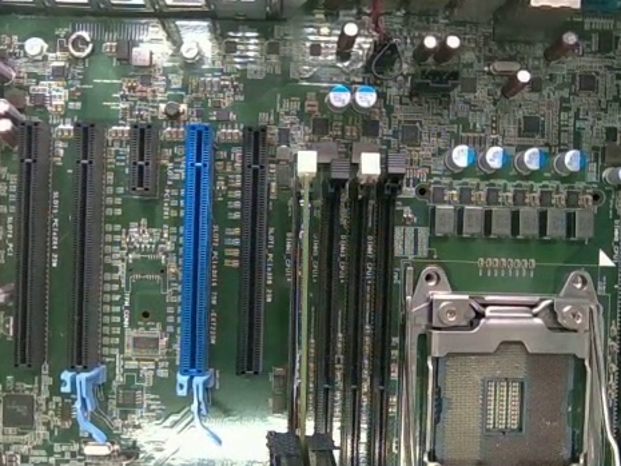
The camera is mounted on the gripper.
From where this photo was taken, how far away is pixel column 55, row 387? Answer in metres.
Roughly 0.191 m
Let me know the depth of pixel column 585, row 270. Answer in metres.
Roughly 0.206 m
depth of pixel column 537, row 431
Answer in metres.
Roughly 0.200 m
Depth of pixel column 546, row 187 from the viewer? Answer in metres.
Roughly 0.206 m
